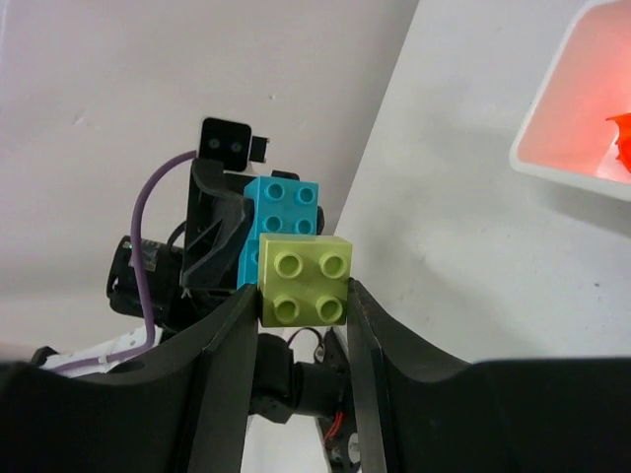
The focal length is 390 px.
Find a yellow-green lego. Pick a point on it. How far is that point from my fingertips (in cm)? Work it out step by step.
Where the fingertips would meet: at (303, 289), depth ~ 14.9 cm
Yellow-green lego: at (303, 268), depth ~ 13.5 cm
Forward = object depth - fingertip depth = 13.5 - 14.9 = -1.4 cm
Right of the fingertips ~ 0.0 cm
Down from the fingertips ~ -0.9 cm
Distance = sqrt(forward**2 + right**2 + down**2) = sqrt((-1.4)**2 + 0.0**2 + (-0.9)**2) = 1.7 cm
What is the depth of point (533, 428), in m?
0.030
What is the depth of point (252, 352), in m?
0.124
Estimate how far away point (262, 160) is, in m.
0.344
